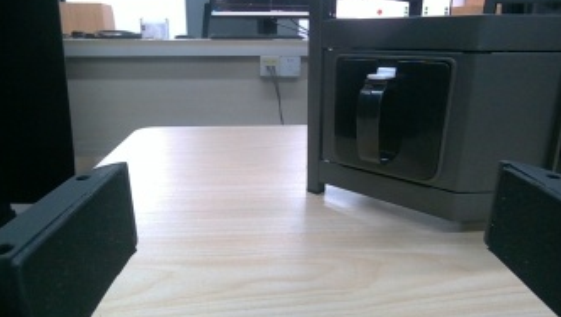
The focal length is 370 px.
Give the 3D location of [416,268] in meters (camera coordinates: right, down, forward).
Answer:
(0.064, 0.052, 0.176)

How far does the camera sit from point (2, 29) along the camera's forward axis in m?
0.993

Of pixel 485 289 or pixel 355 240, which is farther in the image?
pixel 355 240

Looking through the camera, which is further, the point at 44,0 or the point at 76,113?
the point at 76,113

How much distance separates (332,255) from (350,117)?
0.080m

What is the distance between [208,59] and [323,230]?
145.1cm

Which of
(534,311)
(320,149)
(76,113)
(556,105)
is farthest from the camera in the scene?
(76,113)

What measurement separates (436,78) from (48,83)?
47.18 inches

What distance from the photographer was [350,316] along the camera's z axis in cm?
14.6

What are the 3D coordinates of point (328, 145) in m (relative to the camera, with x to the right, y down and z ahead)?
(0.030, -0.008, 0.234)

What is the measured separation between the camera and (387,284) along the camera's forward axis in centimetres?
16.5

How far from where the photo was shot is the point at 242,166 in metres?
0.308

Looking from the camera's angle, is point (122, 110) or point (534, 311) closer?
point (534, 311)

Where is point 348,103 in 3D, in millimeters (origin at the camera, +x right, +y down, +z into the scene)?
(40, -32, 214)

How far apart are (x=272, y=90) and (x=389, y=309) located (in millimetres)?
1526

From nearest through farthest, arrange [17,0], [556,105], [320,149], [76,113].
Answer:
1. [556,105]
2. [320,149]
3. [17,0]
4. [76,113]

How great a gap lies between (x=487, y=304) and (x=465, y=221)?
53mm

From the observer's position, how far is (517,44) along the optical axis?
0.172m

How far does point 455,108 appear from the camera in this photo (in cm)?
18.0

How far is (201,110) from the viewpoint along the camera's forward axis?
161.5 centimetres

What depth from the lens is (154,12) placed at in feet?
10.053

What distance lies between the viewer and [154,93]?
5.101 feet

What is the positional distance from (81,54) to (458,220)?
1574mm
